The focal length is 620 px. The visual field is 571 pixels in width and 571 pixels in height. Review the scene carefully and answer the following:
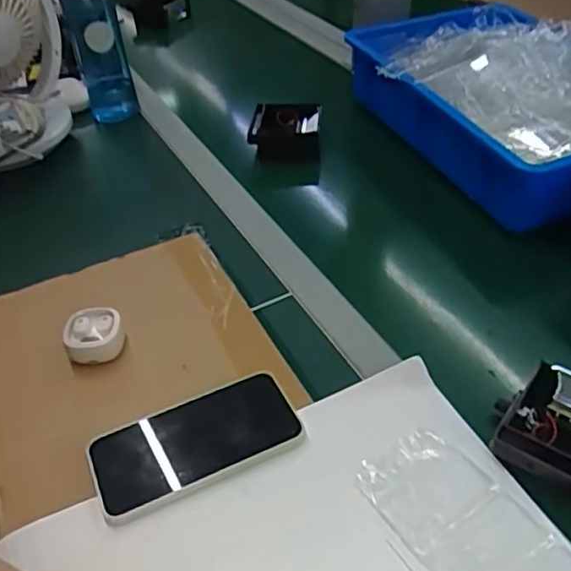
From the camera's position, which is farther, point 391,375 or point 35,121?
point 35,121

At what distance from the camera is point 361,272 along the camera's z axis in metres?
1.200

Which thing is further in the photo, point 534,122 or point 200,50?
point 200,50

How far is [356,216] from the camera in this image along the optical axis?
1.218 metres

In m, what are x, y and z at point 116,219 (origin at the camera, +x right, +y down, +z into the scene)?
(-0.246, -0.097, 0.900)

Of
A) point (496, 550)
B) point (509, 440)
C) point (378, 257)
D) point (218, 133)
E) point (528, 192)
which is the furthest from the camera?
point (218, 133)

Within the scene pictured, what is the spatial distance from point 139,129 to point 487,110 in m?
0.520

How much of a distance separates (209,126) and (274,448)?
1.176 m

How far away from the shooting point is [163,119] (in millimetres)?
938

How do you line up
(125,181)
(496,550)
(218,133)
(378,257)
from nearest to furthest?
(496,550) < (125,181) < (378,257) < (218,133)

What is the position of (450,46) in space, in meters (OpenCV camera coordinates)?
(0.223, -0.322, 0.836)

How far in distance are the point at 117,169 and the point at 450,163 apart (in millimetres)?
492

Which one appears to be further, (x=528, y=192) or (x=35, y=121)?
(x=35, y=121)

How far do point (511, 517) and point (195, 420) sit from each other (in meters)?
0.245

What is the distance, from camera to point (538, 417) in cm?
48.9

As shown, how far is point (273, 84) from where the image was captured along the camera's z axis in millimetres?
1361

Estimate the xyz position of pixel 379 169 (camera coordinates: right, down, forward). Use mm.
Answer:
(158, -195, 1040)

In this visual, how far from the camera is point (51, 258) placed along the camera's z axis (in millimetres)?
903

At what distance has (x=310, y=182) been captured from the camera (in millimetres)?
842

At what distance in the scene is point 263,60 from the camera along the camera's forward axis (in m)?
1.299

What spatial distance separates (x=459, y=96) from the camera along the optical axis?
744 millimetres

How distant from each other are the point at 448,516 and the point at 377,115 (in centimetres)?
66.6

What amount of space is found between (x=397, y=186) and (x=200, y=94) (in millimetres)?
597
